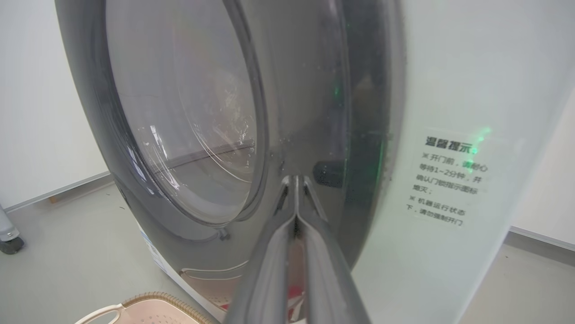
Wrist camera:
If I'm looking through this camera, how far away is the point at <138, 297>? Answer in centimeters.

35.8 centimeters

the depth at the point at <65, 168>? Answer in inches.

34.1 inches

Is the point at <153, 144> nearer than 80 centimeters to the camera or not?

yes

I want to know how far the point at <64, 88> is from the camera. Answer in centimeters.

81.6 centimeters

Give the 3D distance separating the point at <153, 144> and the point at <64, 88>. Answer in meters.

0.873 meters

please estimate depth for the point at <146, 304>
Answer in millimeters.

362 millimeters

